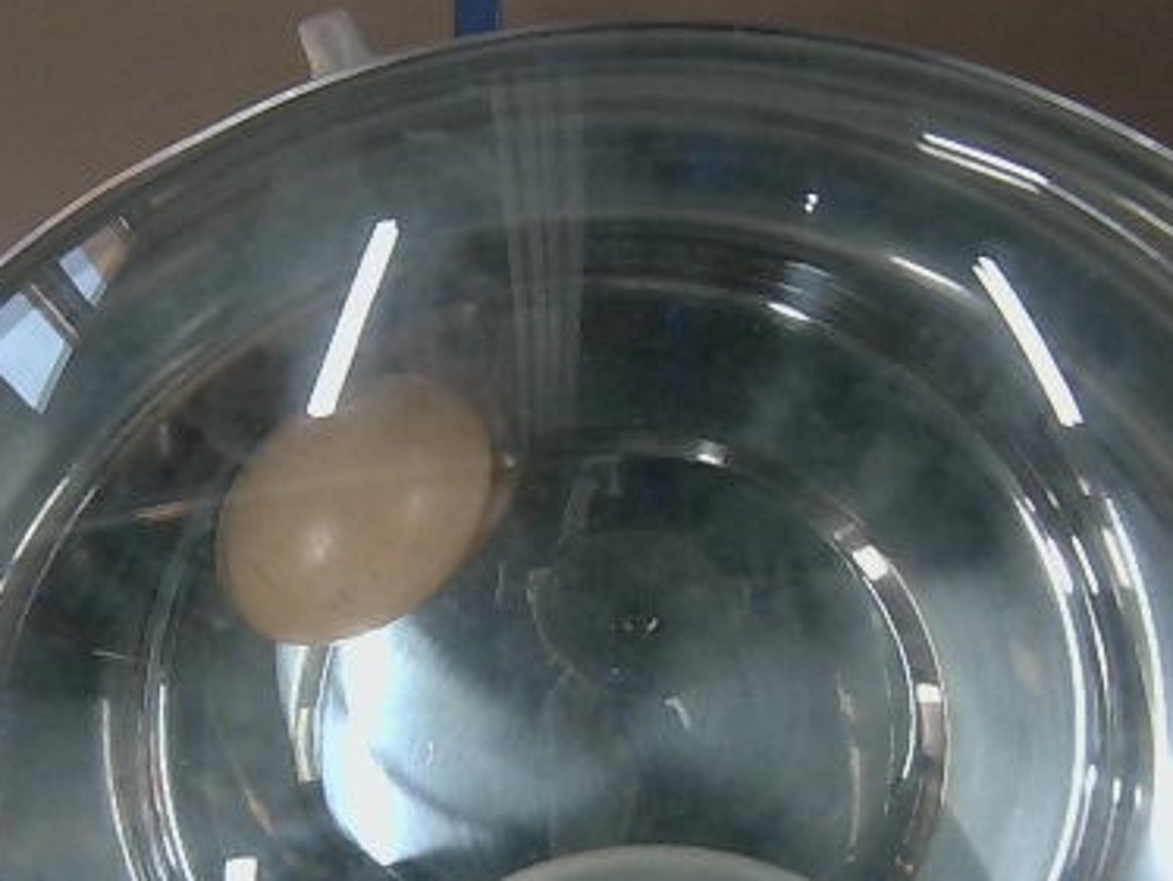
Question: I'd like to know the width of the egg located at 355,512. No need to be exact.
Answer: 5cm.

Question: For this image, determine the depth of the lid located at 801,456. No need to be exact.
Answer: 25cm.

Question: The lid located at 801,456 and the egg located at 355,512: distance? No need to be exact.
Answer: 8cm.

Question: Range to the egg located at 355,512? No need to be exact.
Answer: 24cm.

